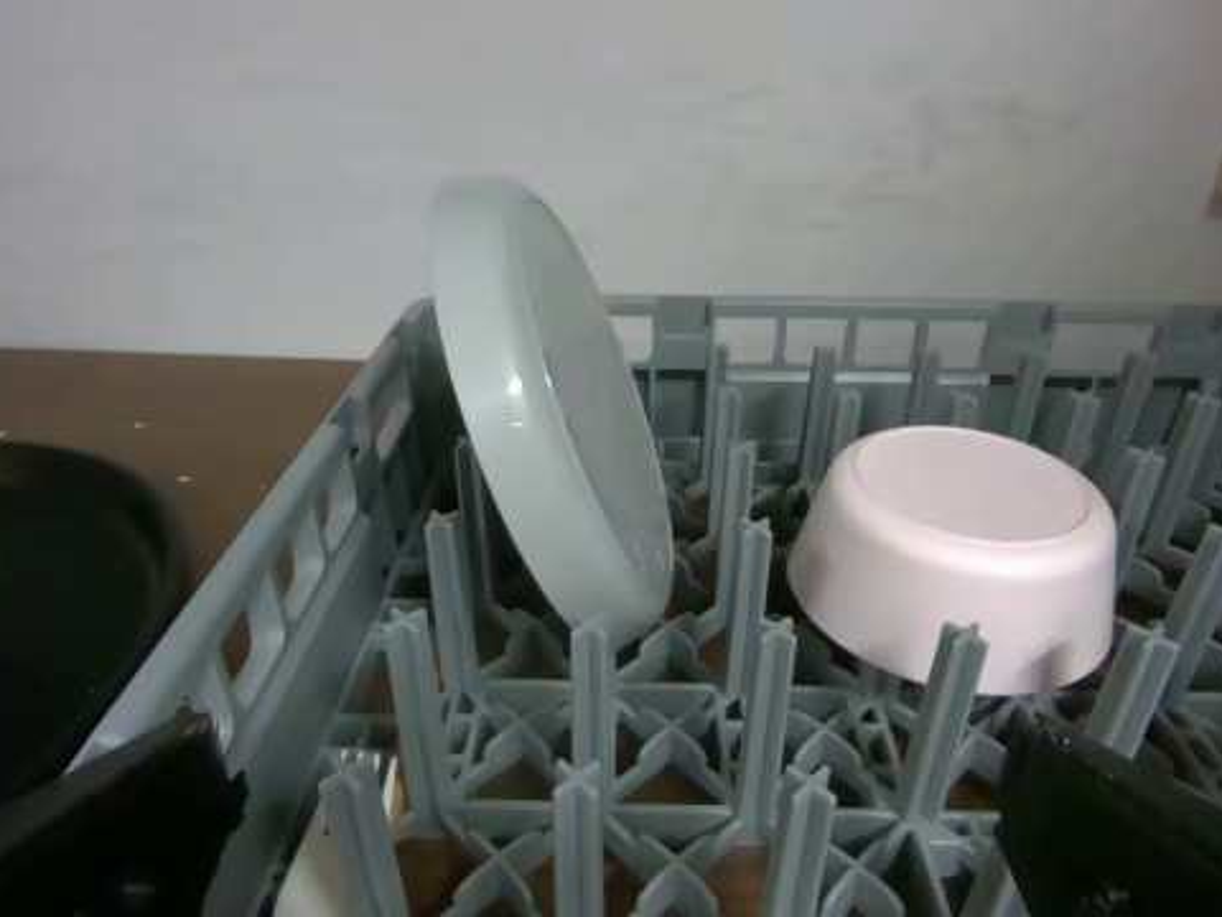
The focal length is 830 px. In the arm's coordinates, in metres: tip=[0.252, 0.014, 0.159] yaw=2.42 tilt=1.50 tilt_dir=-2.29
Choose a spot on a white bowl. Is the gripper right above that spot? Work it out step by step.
White bowl: pixel (961, 526)
Going straight down, the gripper lands: below the image
Error right in the image ≈ 0.119 m
Error up in the image ≈ 0.177 m
Image right, in the arm's axes = (cos(yaw), sin(yaw)) = (cos(2.42), sin(2.42)) = (-0.751, 0.661)
Image up, in the arm's axes = (-sin(yaw), cos(yaw)) = (-0.661, -0.751)
Move = error right × image right + error up × image up = 0.119 × (-0.751, 0.661) + 0.177 × (-0.661, -0.751) = (-0.206, -0.054) m
New position = tip + move = (0.252, 0.014) + (-0.206, -0.054) = (0.046, -0.040) m
Distance to move = √((-0.206)² + (-0.054)²) = 0.213 m
Lined up (within 0.02 m)? 0.213 ≥ 0.02, so no
